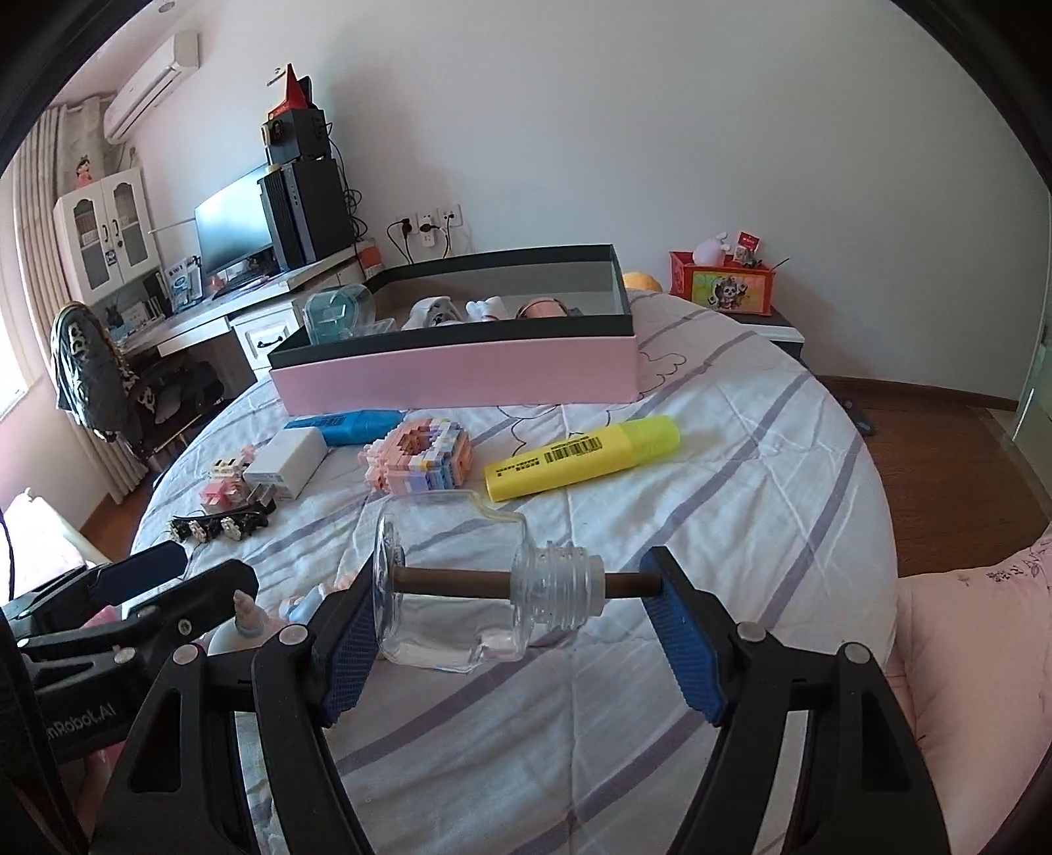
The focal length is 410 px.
wondering how long the yellow highlighter at 630,443 is
A) 5.5 cm
B) 10.3 cm
B
Distance of the white charger block at 294,455 from the lens?
A) 12.3 cm
B) 22.5 cm
B
